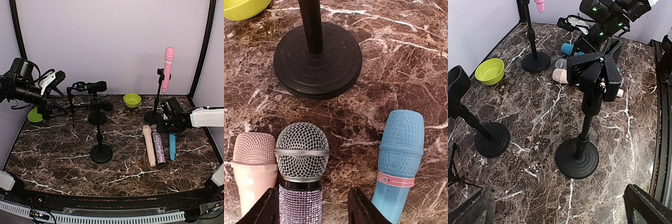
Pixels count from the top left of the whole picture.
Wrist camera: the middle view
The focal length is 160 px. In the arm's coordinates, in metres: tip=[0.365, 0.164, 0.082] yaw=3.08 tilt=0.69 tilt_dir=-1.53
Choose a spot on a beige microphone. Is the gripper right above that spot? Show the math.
Beige microphone: pixel (254, 163)
Where the gripper would land: (317, 184)
Offset right in the picture ≈ -0.054 m
Offset up in the picture ≈ 0.018 m
Picture right, in the arm's axes = (cos(yaw), sin(yaw)) = (cos(3.08), sin(3.08)) = (-0.998, 0.062)
Picture up, in the arm's axes = (-sin(yaw), cos(yaw)) = (-0.062, -0.998)
Move = offset right × picture right + offset up × picture up = -0.054 × (-0.998, 0.062) + 0.018 × (-0.062, -0.998) = (0.053, -0.021) m
Target = tip + move = (0.365, 0.164) + (0.053, -0.021) = (0.418, 0.143) m
Length of the move = √(0.053² + (-0.021)²) = 0.057 m
Lined up (within 0.02 m)? 0.057 ≥ 0.02, so no
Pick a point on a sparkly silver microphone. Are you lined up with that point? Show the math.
Sparkly silver microphone: pixel (302, 152)
Where the gripper would land: (317, 184)
Offset right in the picture ≈ -0.012 m
Offset up in the picture ≈ 0.028 m
Picture right, in the arm's axes = (cos(yaw), sin(yaw)) = (cos(3.08), sin(3.08)) = (-0.998, 0.062)
Picture up, in the arm's axes = (-sin(yaw), cos(yaw)) = (-0.062, -0.998)
Move = offset right × picture right + offset up × picture up = -0.012 × (-0.998, 0.062) + 0.028 × (-0.062, -0.998) = (0.010, -0.029) m
Target = tip + move = (0.365, 0.164) + (0.010, -0.029) = (0.375, 0.135) m
Length of the move = √(0.010² + (-0.029)²) = 0.031 m
Lined up (within 0.02 m)? 0.031 ≥ 0.02, so no
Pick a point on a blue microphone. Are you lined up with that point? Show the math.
Blue microphone: pixel (400, 151)
Where the gripper would land: (317, 184)
Offset right in the picture ≈ 0.075 m
Offset up in the picture ≈ 0.026 m
Picture right, in the arm's axes = (cos(yaw), sin(yaw)) = (cos(3.08), sin(3.08)) = (-0.998, 0.062)
Picture up, in the arm's axes = (-sin(yaw), cos(yaw)) = (-0.062, -0.998)
Move = offset right × picture right + offset up × picture up = 0.075 × (-0.998, 0.062) + 0.026 × (-0.062, -0.998) = (-0.076, -0.021) m
Target = tip + move = (0.365, 0.164) + (-0.076, -0.021) = (0.289, 0.143) m
Length of the move = √((-0.076)² + (-0.021)²) = 0.079 m
Lined up (within 0.02 m)? 0.079 ≥ 0.02, so no
